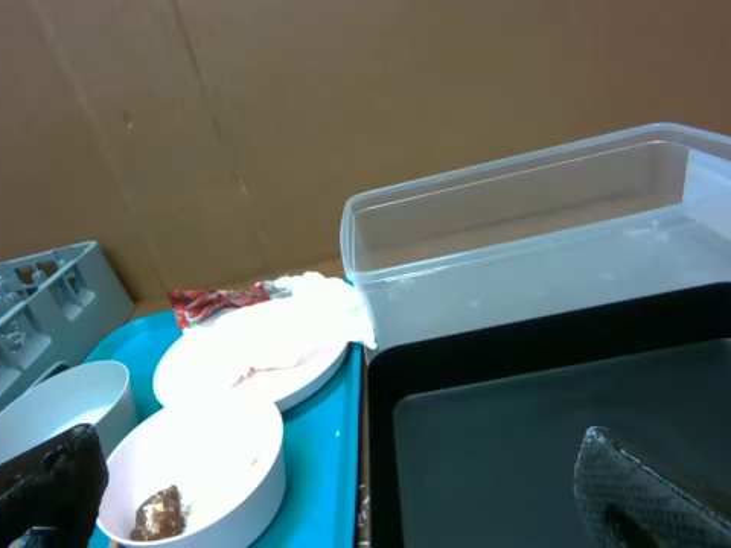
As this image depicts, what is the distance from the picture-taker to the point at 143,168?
587 millimetres

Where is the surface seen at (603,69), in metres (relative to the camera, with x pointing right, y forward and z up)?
(0.257, 0.545, 0.222)

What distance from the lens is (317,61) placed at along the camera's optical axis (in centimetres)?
53.6

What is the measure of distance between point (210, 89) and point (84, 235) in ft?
0.86

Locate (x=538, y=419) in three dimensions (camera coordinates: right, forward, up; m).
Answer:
(0.112, 0.328, -0.095)

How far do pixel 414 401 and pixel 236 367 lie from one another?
7.11 inches

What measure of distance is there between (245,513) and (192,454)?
9.3 cm

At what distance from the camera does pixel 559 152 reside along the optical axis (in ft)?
1.60

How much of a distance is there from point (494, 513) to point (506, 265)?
0.16 m

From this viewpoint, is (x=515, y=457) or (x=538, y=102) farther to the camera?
(x=538, y=102)

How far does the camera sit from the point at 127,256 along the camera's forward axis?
2.104 ft

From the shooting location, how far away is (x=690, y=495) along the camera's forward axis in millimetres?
69

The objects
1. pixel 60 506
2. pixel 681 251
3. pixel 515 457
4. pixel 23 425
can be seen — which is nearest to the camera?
pixel 60 506

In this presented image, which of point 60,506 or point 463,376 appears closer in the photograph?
point 60,506

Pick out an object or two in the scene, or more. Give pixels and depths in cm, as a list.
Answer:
- food bowl [198, 472]: 33.8 cm
- plate [255, 363]: 45.8 cm
- black tray [587, 411]: 32.4 cm

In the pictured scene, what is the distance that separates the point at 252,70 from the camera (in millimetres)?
539

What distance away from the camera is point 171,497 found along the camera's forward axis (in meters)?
0.31

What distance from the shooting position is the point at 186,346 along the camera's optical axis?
495mm
